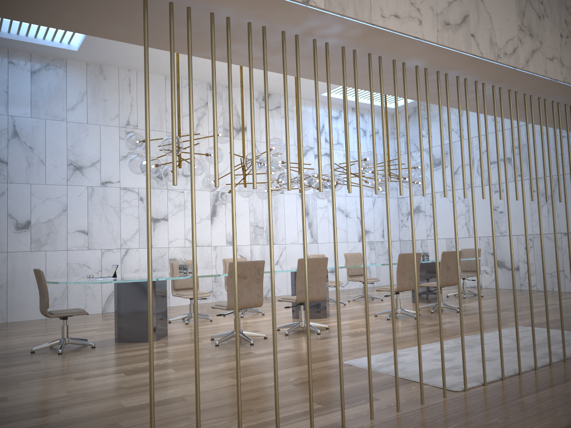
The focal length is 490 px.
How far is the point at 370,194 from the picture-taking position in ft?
45.6

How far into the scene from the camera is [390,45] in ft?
11.3

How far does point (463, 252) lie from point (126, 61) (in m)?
8.09

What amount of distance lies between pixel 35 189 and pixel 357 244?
799 cm

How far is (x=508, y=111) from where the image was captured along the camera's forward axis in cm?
528

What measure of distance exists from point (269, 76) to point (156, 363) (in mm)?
7642

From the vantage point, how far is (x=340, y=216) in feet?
43.4

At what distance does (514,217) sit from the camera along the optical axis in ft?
37.6

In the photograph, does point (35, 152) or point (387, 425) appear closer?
point (387, 425)

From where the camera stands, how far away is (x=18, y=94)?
9172 mm

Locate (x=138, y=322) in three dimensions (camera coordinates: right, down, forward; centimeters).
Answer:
(-189, 140, 633)

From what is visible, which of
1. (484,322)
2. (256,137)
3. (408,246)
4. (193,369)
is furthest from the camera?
(408,246)

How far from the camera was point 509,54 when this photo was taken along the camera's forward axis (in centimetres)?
392

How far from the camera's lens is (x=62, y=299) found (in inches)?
366

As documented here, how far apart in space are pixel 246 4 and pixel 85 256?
7.98m

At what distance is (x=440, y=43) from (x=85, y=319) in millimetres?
7736

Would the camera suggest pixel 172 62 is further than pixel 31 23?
No

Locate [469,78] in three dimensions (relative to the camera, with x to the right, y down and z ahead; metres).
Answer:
(1.56, -1.15, 4.19)

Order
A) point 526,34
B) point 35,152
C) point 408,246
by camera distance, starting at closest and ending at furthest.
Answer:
1. point 526,34
2. point 35,152
3. point 408,246

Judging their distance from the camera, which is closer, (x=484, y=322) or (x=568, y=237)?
(x=568, y=237)

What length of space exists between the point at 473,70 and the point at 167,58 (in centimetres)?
727

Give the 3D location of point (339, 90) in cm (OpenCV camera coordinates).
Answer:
(142, -324, 1292)

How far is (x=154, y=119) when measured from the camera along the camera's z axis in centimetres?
1059
